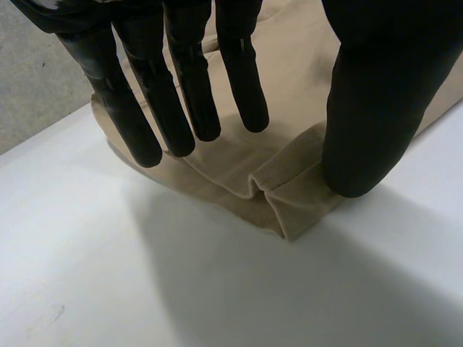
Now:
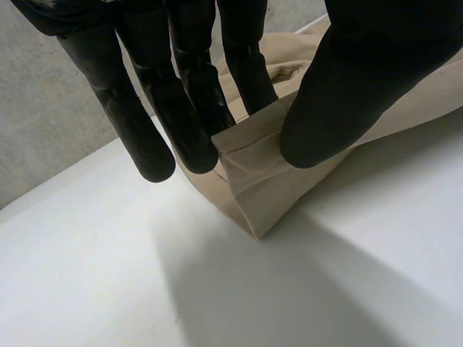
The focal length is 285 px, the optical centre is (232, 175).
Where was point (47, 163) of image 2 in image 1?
out of view
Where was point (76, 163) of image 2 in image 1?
[7, 151]
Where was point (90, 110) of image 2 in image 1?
[20, 92]
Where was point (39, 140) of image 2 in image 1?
out of view
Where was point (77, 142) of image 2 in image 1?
[7, 127]
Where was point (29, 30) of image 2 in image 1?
out of view
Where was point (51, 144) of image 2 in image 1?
out of view
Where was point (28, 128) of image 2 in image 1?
out of view
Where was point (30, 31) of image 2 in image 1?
out of view
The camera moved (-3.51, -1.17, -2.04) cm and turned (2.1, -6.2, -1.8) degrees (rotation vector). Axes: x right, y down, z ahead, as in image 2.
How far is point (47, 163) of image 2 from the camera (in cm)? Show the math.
In image 1: out of view, so can't triangulate
Estimated depth ≈ 61.0 cm
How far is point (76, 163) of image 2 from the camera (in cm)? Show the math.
In image 1: (7, 151)
Lens distortion: small
With the camera's turn undone = (7, 151) rotated by (-2.1, 6.2, 1.8) degrees = (54, 157)
Disparity in x = 54 - 76 = -22 px
Pixels from centre = 54 - 232 = -178 px
Depth = (focal length · move right - pixels from centre · move ahead) / disparity = (285 · (-3.51) - (-178) · (-2.04)) / (-22) = (-1000.35 - 363.12) / (-22) = -1363.47 / (-22) = 62.0 cm
